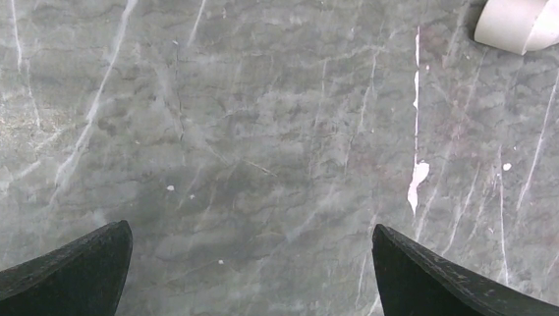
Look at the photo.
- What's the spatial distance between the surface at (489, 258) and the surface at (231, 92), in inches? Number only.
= 8.4
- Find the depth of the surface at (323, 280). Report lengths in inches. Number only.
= 9.2
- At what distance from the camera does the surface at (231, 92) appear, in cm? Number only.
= 21.3
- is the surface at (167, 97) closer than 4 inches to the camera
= No
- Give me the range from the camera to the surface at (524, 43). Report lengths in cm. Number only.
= 26.0
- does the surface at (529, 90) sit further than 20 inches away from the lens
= No
